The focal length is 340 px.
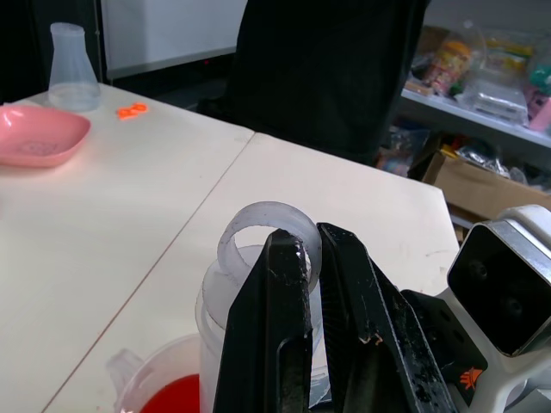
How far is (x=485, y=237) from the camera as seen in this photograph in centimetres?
13.0

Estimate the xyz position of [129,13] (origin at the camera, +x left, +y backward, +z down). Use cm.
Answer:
(39.9, -92.3, -54.3)

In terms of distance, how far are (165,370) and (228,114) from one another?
66.1 centimetres

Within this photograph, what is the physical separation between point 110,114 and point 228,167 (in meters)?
0.243

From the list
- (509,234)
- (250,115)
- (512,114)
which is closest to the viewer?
(509,234)

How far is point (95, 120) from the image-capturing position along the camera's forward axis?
57.5 cm

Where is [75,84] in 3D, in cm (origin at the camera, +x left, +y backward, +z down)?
(33.6, -56.7, -21.1)

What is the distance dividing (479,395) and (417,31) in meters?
0.753

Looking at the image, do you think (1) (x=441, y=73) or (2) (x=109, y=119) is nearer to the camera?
(2) (x=109, y=119)

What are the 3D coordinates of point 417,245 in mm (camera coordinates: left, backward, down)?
(-216, -510, 55)

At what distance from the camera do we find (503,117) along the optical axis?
1.312m

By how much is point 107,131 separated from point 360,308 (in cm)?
59.3

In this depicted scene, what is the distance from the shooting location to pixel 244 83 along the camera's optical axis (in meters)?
0.763

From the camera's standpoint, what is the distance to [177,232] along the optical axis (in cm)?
41.4

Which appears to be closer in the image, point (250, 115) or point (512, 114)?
point (250, 115)

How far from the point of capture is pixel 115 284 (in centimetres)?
33.8

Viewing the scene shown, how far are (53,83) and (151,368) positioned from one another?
560 millimetres

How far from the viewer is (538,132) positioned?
4.281 feet

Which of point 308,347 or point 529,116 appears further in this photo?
point 529,116

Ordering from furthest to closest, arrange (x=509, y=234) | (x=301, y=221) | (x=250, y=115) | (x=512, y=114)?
(x=512, y=114) > (x=250, y=115) > (x=509, y=234) > (x=301, y=221)

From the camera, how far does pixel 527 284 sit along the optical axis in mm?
116

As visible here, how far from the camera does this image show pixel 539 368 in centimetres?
13.1

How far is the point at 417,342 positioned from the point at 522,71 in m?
1.791
